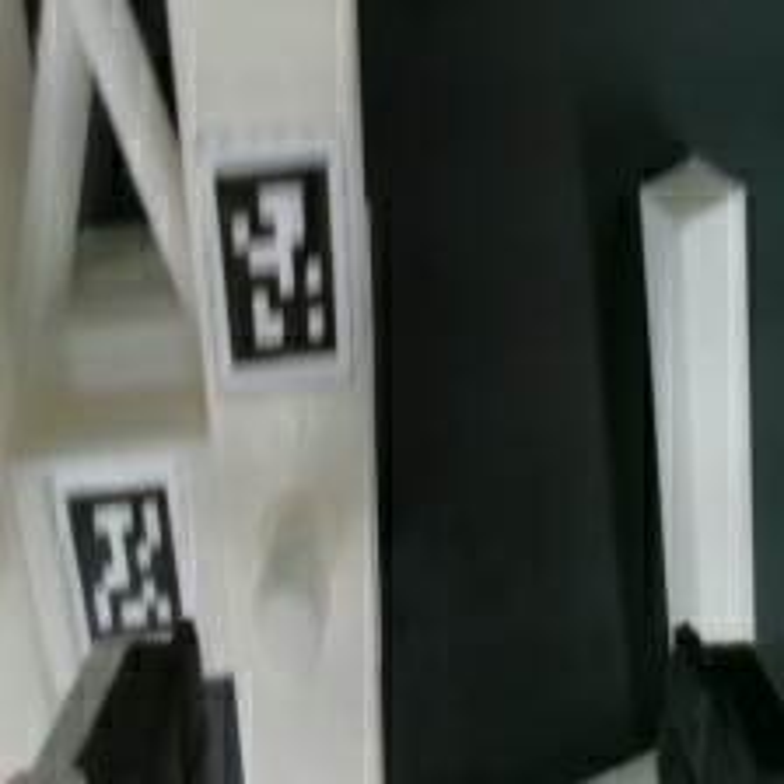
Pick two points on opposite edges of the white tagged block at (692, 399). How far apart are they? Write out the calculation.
Physical span ≈ 3.2 cm
Opposite edges: (654, 401), (745, 398)
Span in pixels = √((745 - 654)² + (401 - 398)²) = 91 px
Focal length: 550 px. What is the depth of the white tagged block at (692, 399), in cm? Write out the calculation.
Depth = focal length · physical span / span in pixels = 550 · 3.2 / 91 = 19.3 cm
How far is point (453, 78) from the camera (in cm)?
19.2
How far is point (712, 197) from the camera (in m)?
0.18
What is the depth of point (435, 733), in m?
0.26
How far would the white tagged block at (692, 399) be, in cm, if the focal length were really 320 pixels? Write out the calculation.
Depth = focal length · physical span / span in pixels = 320 · 3.2 / 91 = 11.3 cm
